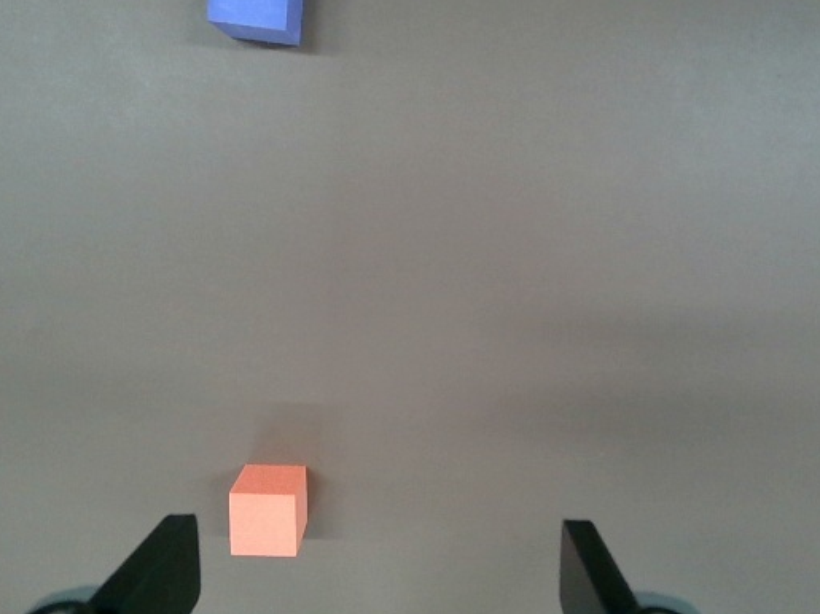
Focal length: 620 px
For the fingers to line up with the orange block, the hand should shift 128 mm left.
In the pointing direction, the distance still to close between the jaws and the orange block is 378 mm.
